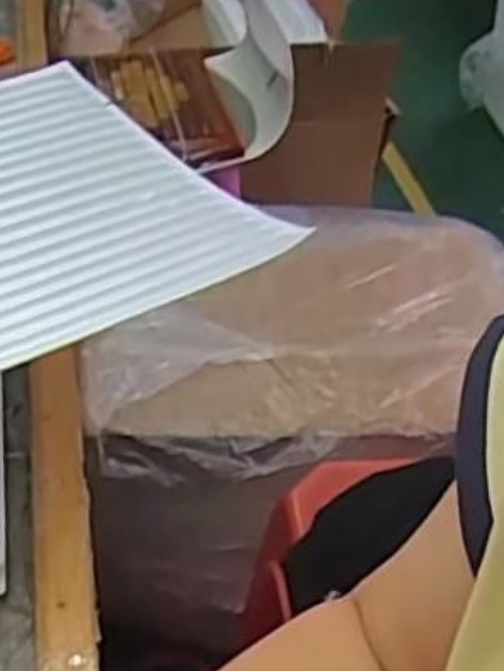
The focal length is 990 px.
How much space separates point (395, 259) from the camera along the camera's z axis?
3.817ft

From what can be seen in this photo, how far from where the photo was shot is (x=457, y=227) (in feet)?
4.035

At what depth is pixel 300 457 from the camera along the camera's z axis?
36.53 inches

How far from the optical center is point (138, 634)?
1.150 m

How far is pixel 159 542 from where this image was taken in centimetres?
101.1

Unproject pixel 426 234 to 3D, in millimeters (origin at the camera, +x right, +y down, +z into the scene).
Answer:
(211, -122, 1215)

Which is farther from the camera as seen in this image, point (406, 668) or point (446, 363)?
point (446, 363)

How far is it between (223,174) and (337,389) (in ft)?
1.728

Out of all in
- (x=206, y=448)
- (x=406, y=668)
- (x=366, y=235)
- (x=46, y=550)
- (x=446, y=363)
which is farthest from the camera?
(x=366, y=235)

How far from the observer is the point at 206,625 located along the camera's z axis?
1.136 m

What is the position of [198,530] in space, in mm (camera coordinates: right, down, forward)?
(-54, 196, 990)

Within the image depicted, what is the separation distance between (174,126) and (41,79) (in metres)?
0.723

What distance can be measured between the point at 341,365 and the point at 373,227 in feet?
0.894

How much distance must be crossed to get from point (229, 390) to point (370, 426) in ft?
0.467

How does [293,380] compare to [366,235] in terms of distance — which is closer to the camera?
[293,380]

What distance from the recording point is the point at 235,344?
101.2cm

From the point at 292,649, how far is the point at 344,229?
865 mm

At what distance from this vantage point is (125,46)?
1951mm

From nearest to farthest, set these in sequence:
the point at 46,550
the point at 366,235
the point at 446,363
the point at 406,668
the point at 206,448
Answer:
the point at 406,668
the point at 46,550
the point at 206,448
the point at 446,363
the point at 366,235

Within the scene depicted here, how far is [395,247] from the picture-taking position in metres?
1.181

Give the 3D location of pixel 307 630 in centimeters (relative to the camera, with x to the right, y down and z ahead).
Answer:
(2.1, 11.4, 38.0)

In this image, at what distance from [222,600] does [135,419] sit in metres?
0.258
